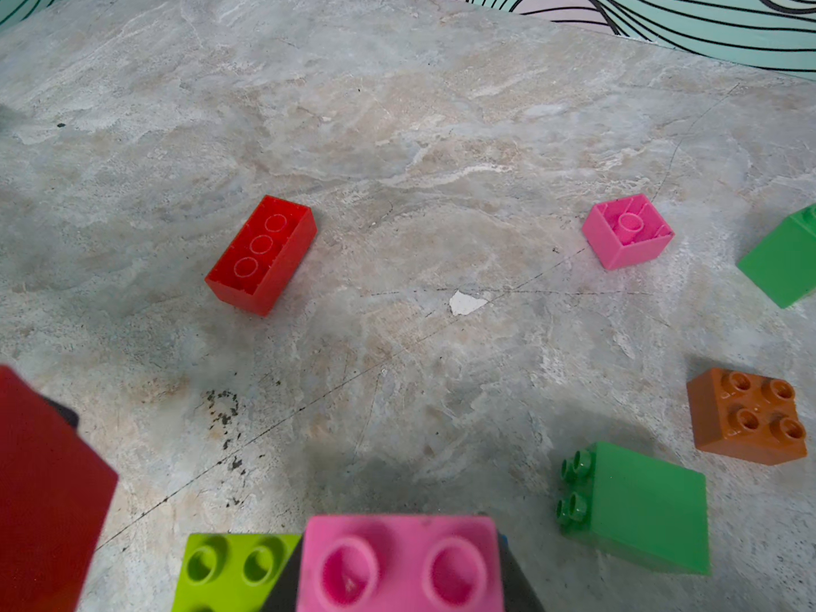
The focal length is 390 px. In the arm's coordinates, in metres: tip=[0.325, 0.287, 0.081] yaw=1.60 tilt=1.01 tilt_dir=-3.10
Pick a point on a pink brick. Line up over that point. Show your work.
Pink brick: at (399, 587)
Where the gripper would land: (394, 535)
Error right in the image ≈ 0.001 m
Error up in the image ≈ -0.008 m
Image right, in the arm's axes = (cos(yaw), sin(yaw)) = (cos(1.60), sin(1.60)) = (-0.029, 1.000)
Image up, in the arm's axes = (-sin(yaw), cos(yaw)) = (-1.000, -0.029)
Move = error right · image right + error up · image up = 0.001 · (-0.029, 1.000) + (-0.008) · (-1.000, -0.029) = (0.008, 0.001) m
Target = tip + move = (0.325, 0.287) + (0.008, 0.001) = (0.333, 0.288) m
Length of the move = √(0.008² + 0.001²) = 0.008 m
Already lined up (within 0.02 m)? 0.008 < 0.02, so yes
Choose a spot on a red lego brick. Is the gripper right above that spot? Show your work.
Red lego brick: at (250, 275)
Where the gripper would land: (394, 535)
Error right in the image ≈ -0.080 m
Error up in the image ≈ 0.119 m
Image right, in the arm's axes = (cos(yaw), sin(yaw)) = (cos(1.60), sin(1.60)) = (-0.029, 1.000)
Image up, in the arm's axes = (-sin(yaw), cos(yaw)) = (-1.000, -0.029)
Move = error right · image right + error up · image up = -0.080 · (-0.029, 1.000) + 0.119 · (-1.000, -0.029) = (-0.117, -0.083) m
Target = tip + move = (0.325, 0.287) + (-0.117, -0.083) = (0.208, 0.204) m
Length of the move = √((-0.117)² + (-0.083)²) = 0.143 m
Lined up (within 0.02 m)? 0.143 ≥ 0.02, so no
